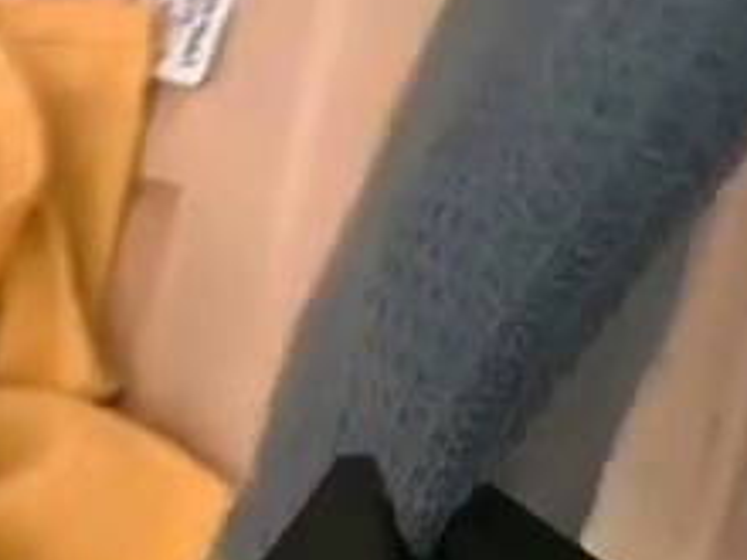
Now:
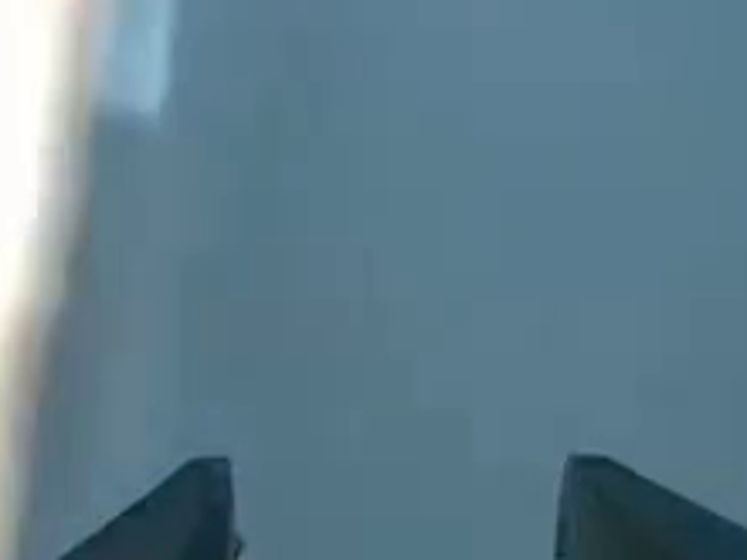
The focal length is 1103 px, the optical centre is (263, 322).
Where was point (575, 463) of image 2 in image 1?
on the gripper
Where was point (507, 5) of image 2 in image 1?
out of view
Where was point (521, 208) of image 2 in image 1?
out of view
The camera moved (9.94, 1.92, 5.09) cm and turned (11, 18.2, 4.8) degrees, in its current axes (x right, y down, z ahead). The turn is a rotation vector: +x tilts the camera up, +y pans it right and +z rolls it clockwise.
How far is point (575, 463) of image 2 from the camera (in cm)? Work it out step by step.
Match in image 1: it moves with the camera, so can't triangulate
Depth ~ 10.6 cm
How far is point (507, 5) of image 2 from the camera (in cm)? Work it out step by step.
Match in image 1: out of view, so can't triangulate
Depth ~ 23.1 cm
